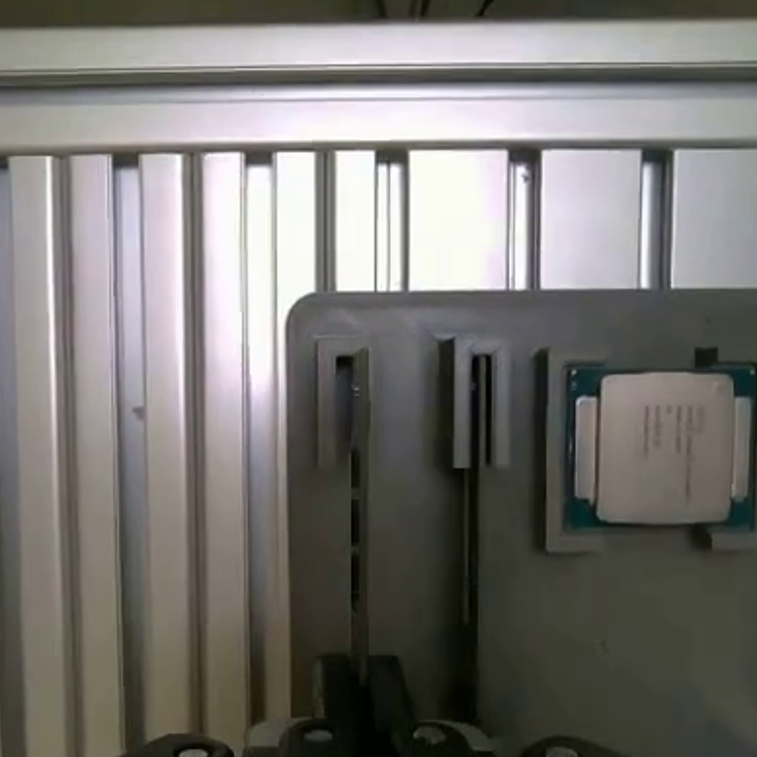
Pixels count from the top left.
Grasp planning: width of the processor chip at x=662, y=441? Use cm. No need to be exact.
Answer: 5 cm
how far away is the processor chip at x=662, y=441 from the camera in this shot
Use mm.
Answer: 210 mm
